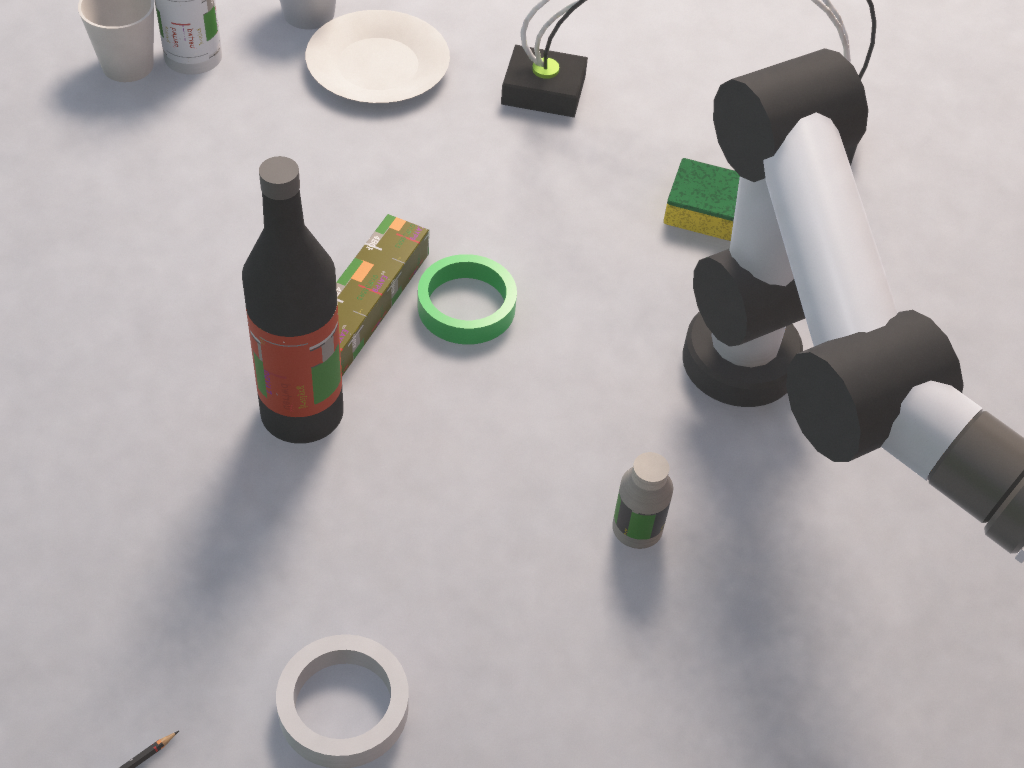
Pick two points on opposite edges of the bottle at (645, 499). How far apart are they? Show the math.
Real size ≈ 4.4 cm
Edge pixels: (618, 494), (669, 505)
Apparent size = √((669 − 618)² + (505 − 494)²) = 52 px
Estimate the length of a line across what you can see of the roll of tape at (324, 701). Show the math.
Real size ≈ 10.2 cm
Edge pixels: (276, 701), (408, 701)
Apparent size = 408 − 276 = 132 px
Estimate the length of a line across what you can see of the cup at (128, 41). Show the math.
Real size ≈ 6.5 cm
Edge pixels: (90, 41), (153, 41)
Apparent size = 153 − 90 = 63 px
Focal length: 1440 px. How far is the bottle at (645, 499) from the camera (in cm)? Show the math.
Depth = focal length × real size ÷ apparent size = 1440 × 4.4 ÷ 52 = 121.8 cm
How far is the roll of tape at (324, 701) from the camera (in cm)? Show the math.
Depth = focal length × real size ÷ apparent size = 1440 × 10.2 ÷ 132 = 111.3 cm
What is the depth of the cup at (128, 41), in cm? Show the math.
Depth = focal length × real size ÷ apparent size = 1440 × 6.5 ÷ 63 = 148.6 cm
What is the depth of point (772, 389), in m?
1.338
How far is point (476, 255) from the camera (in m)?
1.425
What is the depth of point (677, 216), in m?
1.484
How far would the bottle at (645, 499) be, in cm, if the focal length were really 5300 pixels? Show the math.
Depth = focal length × real size ÷ apparent size = 5300 × 4.4 ÷ 52 = 448.5 cm
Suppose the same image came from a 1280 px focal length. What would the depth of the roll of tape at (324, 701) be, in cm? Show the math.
Depth = focal length × real size ÷ apparent size = 1280 × 10.2 ÷ 132 = 98.9 cm
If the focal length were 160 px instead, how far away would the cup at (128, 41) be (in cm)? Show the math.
Depth = focal length × real size ÷ apparent size = 160 × 6.5 ÷ 63 = 16.5 cm
